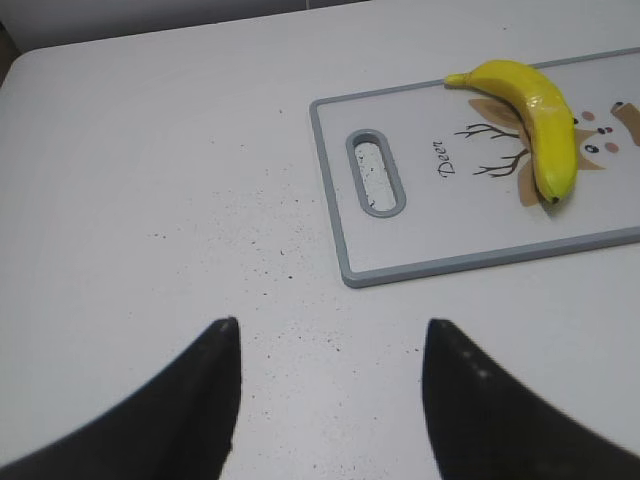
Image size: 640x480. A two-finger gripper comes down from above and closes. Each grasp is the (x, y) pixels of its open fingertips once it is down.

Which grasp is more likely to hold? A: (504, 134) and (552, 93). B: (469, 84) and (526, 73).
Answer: A

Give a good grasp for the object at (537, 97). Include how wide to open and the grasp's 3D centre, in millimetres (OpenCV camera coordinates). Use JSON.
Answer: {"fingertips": [[493, 113], [588, 137]], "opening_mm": 83, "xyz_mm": [199, -89, 450]}

